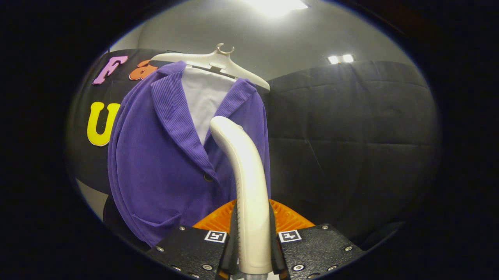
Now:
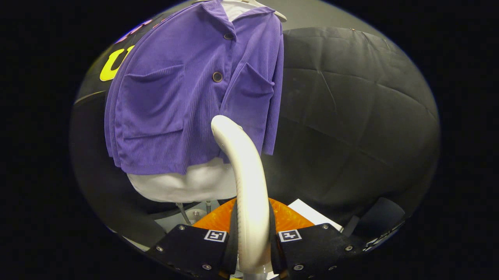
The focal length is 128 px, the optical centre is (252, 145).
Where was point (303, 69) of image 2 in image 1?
[289, 140]
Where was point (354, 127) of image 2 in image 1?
[344, 194]
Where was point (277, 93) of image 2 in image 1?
hidden
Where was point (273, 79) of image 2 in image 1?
hidden
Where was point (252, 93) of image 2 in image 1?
hidden
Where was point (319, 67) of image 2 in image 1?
[306, 134]
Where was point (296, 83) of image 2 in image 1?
[284, 155]
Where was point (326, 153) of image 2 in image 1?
[320, 219]
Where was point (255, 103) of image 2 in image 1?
hidden
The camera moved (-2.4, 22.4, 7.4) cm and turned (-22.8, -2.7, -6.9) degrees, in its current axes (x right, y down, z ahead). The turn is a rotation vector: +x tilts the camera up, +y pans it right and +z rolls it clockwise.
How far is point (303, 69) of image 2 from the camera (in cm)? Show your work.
Match in image 1: (289, 140)
Lens distortion: too large to triangulate
Estimated depth ≈ 58.5 cm
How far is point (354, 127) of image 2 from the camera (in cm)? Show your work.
Match in image 1: (344, 194)
Lens distortion: too large to triangulate
Estimated depth ≈ 44.1 cm
